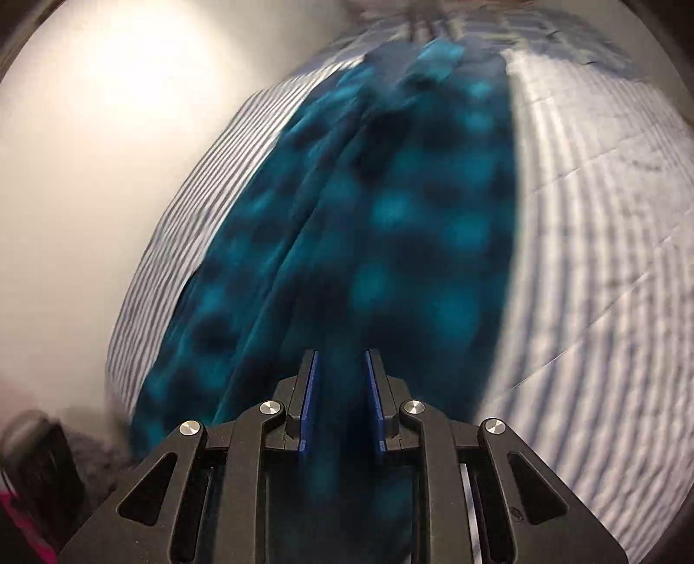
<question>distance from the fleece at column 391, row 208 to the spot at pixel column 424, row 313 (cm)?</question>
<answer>7.1</answer>
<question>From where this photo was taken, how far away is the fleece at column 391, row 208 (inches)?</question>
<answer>6.4</answer>
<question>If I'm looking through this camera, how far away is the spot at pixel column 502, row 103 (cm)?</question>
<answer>16.7</answer>
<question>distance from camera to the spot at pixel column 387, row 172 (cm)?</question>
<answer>17.5</answer>
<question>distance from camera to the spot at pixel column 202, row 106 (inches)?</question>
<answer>15.9</answer>
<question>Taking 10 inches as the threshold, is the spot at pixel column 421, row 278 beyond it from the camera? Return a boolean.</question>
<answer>false</answer>
